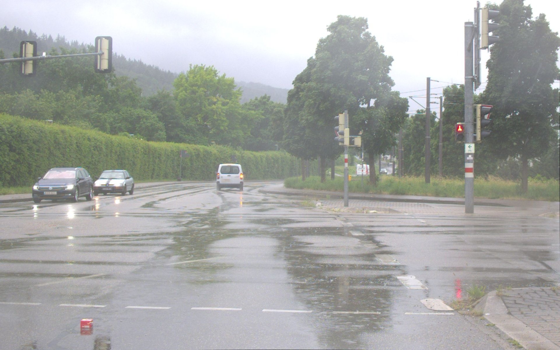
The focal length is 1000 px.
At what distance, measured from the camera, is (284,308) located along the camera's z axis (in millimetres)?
10404

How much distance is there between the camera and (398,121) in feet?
174

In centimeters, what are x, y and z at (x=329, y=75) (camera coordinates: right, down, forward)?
(273, -511, 5332)

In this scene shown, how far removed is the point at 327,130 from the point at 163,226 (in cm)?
3168

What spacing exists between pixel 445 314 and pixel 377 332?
148 centimetres

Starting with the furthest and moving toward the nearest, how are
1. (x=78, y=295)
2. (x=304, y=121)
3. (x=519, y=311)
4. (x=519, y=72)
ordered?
(x=304, y=121) → (x=519, y=72) → (x=78, y=295) → (x=519, y=311)

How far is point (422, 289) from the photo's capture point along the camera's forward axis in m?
11.9

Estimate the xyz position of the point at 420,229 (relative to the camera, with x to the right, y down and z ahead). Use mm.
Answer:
(3232, 1303, 22690)

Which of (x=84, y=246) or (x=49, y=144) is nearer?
(x=84, y=246)

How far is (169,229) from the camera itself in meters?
22.1

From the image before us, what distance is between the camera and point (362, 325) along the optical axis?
9.32 m

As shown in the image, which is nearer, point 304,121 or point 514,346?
point 514,346

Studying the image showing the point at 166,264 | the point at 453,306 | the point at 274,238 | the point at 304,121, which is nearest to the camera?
the point at 453,306

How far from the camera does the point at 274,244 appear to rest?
60.6 feet

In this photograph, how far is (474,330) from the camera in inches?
355

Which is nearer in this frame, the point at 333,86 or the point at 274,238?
the point at 274,238

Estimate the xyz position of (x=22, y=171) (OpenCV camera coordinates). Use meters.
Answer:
(-13.74, 0.02, 53.63)

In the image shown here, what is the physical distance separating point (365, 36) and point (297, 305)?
4380 cm

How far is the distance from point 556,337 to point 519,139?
37.9 metres

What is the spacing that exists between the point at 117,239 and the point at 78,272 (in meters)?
5.76

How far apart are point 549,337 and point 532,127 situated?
37976 millimetres

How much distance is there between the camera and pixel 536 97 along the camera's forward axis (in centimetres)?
4487

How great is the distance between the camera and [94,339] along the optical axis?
884cm
